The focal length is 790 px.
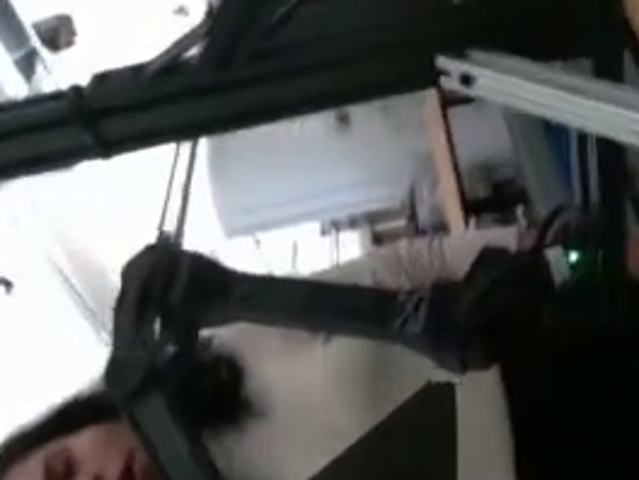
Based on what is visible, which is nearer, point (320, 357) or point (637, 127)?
point (637, 127)

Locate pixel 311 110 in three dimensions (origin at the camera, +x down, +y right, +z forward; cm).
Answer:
(-7.4, -0.2, 46.6)

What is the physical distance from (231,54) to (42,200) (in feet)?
12.169

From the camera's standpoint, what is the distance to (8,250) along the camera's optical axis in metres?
3.798

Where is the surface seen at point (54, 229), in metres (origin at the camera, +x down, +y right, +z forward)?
(-0.042, -1.194, 3.973)

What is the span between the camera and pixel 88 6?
4215mm

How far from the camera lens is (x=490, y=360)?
61.0 cm

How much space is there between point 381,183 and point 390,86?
3.624m

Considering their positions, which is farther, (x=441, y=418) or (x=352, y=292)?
(x=352, y=292)

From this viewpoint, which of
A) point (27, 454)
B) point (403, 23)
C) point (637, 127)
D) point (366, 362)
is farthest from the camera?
point (27, 454)

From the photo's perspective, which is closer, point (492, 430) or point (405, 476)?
point (405, 476)

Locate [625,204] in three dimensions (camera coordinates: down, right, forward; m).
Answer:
(-0.026, 0.214, 0.526)

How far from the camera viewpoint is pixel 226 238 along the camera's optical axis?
419.6 cm

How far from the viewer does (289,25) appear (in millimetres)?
452

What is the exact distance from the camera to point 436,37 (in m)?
0.443

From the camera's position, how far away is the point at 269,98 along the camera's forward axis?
1.509ft

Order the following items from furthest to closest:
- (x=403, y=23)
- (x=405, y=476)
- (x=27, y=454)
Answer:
1. (x=27, y=454)
2. (x=403, y=23)
3. (x=405, y=476)

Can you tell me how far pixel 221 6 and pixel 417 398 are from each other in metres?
0.369

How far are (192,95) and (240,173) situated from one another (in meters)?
3.775

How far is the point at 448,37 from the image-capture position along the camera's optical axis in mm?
442

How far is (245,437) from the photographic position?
743 mm

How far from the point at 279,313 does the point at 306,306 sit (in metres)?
0.024

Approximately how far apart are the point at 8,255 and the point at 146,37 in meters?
1.278
